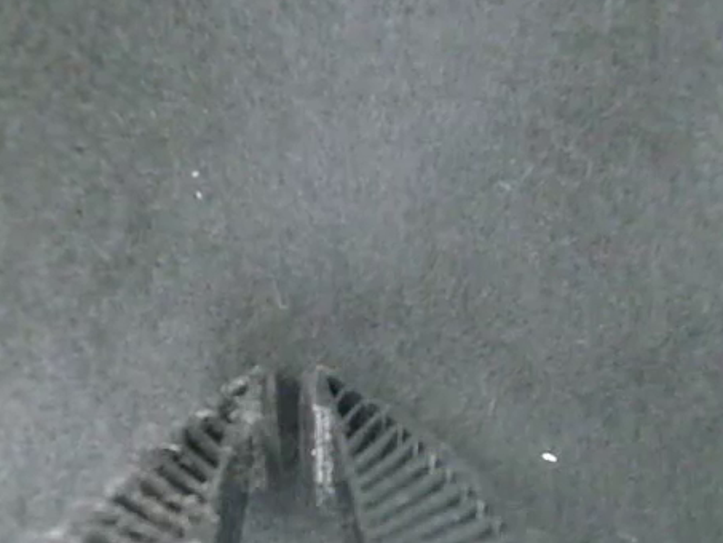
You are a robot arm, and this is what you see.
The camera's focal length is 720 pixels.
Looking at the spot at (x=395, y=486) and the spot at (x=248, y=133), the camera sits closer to the spot at (x=395, y=486).
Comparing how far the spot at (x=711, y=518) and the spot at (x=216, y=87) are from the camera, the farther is the spot at (x=711, y=518).
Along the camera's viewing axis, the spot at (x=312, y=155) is 12 cm out.
